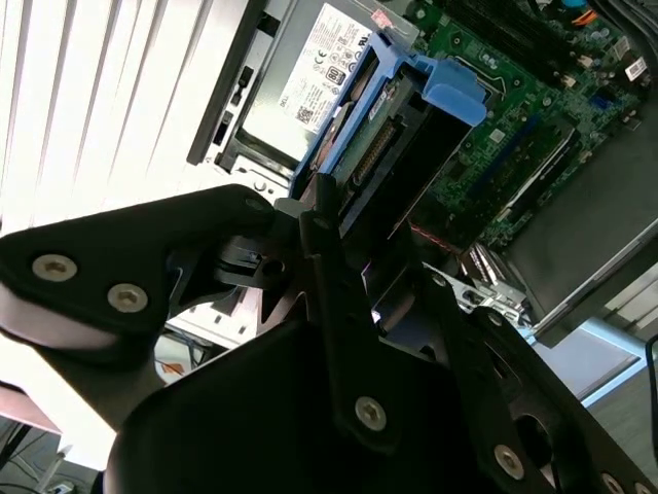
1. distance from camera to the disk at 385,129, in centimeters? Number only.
13.1
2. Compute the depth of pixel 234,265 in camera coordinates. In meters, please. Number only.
0.113
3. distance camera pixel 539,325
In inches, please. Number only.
14.6
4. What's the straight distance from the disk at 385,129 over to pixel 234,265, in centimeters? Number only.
6.4
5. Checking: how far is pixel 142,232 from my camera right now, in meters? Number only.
0.084
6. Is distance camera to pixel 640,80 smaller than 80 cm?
yep
